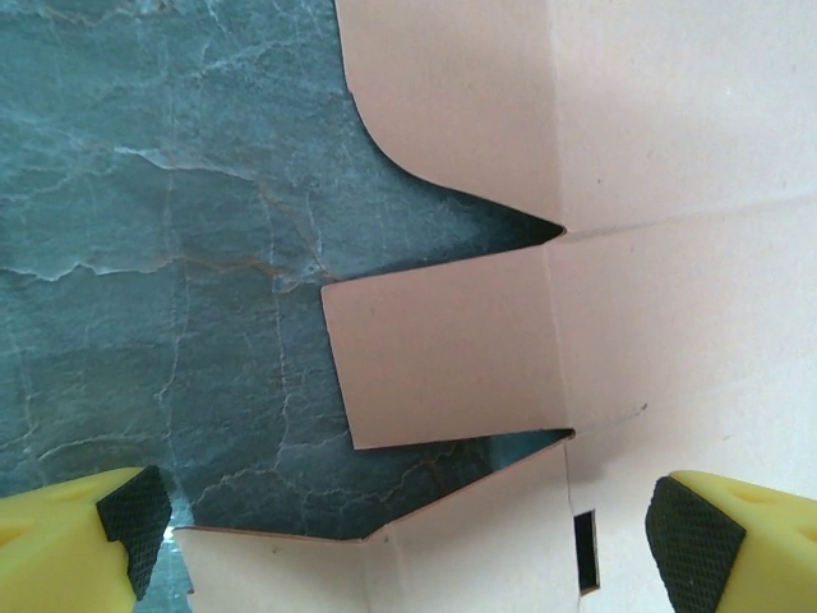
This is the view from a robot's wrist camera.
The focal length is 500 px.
Relative to the jaws, the side-to-side position of the paper box @ (651, 127) is 52mm right.
Projected onto the approach axis, the distance from the fingertips to the paper box @ (651, 127) comes to 46mm.
For the arm to point straight at the paper box @ (651, 127), its up/down shift in the gripper's own frame is 60mm up.
